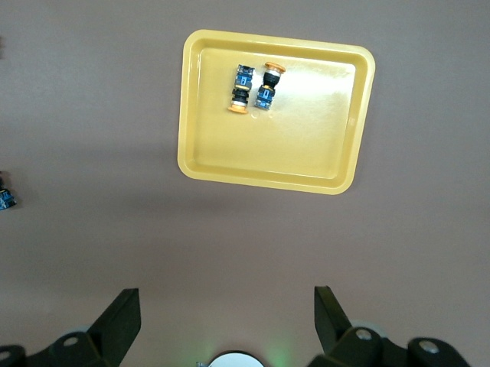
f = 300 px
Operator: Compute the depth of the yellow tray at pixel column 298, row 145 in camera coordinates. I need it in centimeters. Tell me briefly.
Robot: The yellow tray at pixel column 298, row 145 appears at a camera distance of 56.8 centimeters.
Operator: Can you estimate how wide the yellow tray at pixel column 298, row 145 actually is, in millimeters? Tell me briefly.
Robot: The estimated width of the yellow tray at pixel column 298, row 145 is 333 millimeters.
